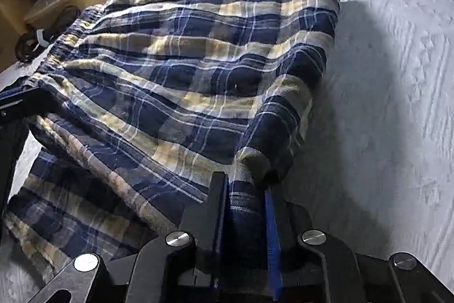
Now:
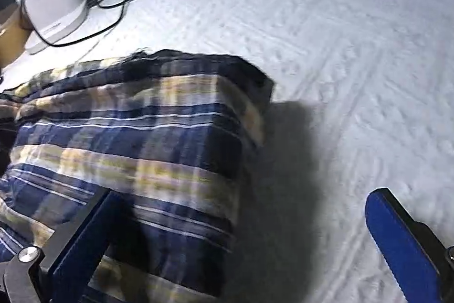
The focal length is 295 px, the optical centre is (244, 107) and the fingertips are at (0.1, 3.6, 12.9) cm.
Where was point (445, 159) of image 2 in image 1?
[445, 22]
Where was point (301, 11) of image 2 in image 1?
out of view
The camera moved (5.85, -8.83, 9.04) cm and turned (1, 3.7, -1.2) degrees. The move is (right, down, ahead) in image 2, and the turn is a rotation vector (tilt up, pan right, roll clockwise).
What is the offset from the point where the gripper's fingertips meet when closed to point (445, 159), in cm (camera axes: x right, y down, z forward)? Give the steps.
Match in image 1: (445, 22)
Lens distortion: too large to triangulate
Depth by eye ~ 11.5 cm
Right of the camera ~ 9.6 cm
Down from the camera ~ 2.5 cm
From the fingertips = (right, down, depth) - fingertips = (9.6, 2.5, 11.5) - (0.1, 3.6, 12.9) = (9.5, -1.1, -1.4) cm
Would the fingertips close on that exact spot? no
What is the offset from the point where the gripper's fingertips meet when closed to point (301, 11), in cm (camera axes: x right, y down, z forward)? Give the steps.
Match in image 1: out of view, so can't triangulate
Depth by eye ~ 22.1 cm
Right of the camera ~ 4.6 cm
Down from the camera ~ -7.5 cm
From the fingertips = (right, down, depth) - fingertips = (4.6, -7.5, 22.1) - (0.1, 3.6, 12.9) = (4.5, -11.1, 9.2) cm
Would the fingertips close on that exact spot? no
